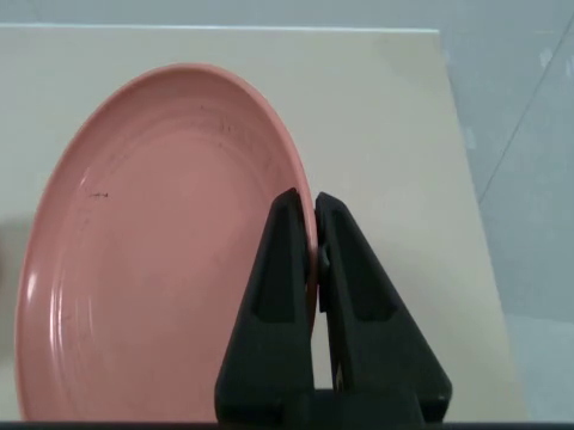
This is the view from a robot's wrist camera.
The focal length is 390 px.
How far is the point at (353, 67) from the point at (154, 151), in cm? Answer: 34.7cm
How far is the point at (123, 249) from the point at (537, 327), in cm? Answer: 111.9cm
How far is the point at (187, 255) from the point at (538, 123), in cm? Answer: 59.3cm
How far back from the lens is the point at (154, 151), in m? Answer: 0.165m
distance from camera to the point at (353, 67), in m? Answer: 0.452m
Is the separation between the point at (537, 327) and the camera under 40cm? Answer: no
